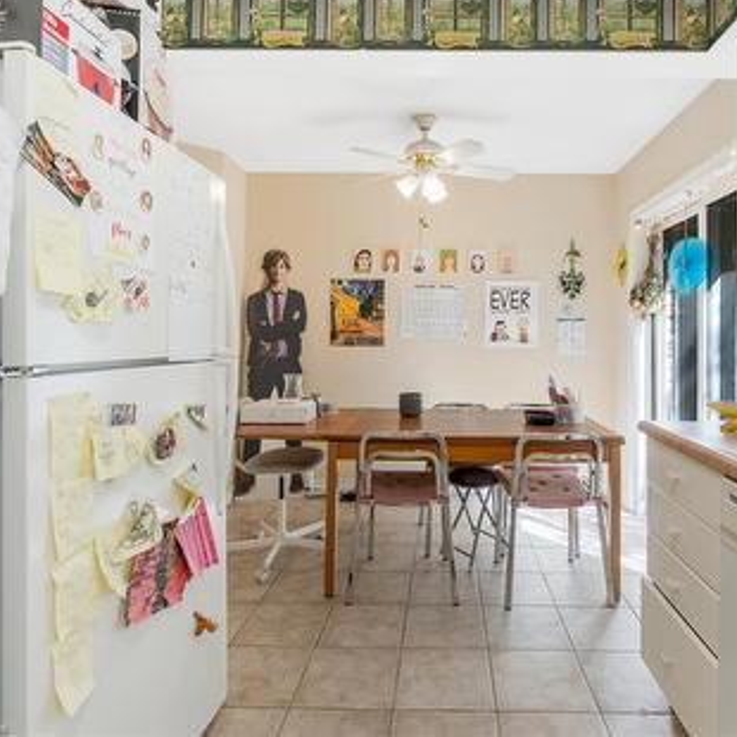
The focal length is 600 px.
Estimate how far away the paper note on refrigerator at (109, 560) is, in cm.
126.5
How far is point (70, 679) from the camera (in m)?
1.153
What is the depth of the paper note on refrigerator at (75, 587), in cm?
115.6
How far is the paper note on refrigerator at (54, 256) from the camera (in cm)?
107.8
